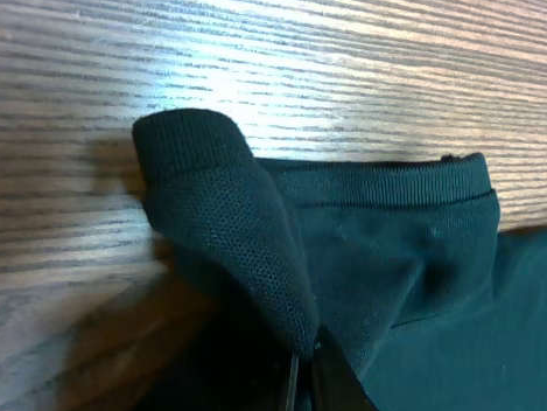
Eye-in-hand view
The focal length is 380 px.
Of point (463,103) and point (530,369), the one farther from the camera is point (530,369).
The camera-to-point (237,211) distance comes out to 94 millimeters.
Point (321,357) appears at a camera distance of 71 millimeters.
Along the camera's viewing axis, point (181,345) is 137 millimeters out.
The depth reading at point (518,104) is 187 millimeters.
